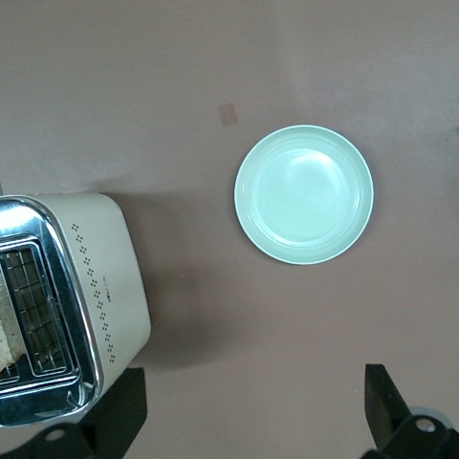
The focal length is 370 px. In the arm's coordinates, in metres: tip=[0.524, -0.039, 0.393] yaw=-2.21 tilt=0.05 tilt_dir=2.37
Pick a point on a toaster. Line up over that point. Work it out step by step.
Toaster: pixel (60, 249)
Spot straight below the gripper: (276, 238)
Offset right in the picture ≈ -0.219 m
Offset up in the picture ≈ 0.021 m, after correcting for the viewing angle (in raw pixels, the point is below the landing spot)
Picture right, in the arm's axes = (cos(yaw), sin(yaw)) = (cos(-2.21), sin(-2.21)) = (-0.597, -0.803)
Picture up, in the arm's axes = (-sin(yaw), cos(yaw)) = (0.803, -0.597)
Move = offset right × picture right + offset up × picture up = -0.219 × (-0.597, -0.803) + 0.021 × (0.803, -0.597) = (0.148, 0.163) m
New position = tip + move = (0.524, -0.039) + (0.148, 0.163) = (0.672, 0.124) m
Distance to move = √(0.148² + 0.163²) = 0.220 m
Already lined up (within 0.02 m)? 0.220 ≥ 0.02, so no
